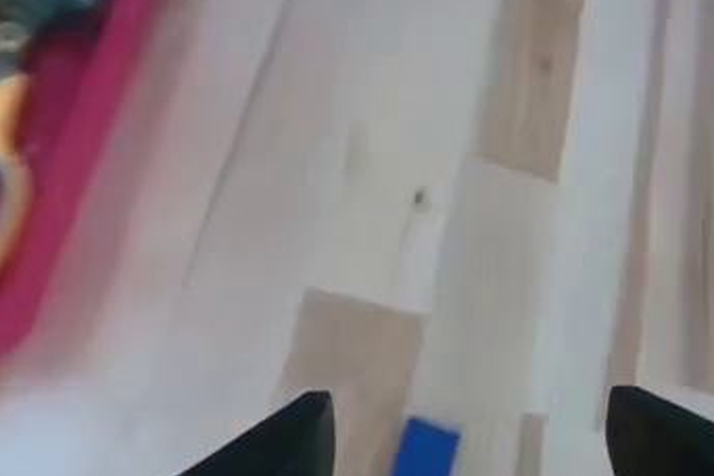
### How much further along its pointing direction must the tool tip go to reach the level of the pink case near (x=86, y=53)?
7.2 inches

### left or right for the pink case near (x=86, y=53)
left

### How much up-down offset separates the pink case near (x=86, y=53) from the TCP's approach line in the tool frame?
up: 2.3 inches

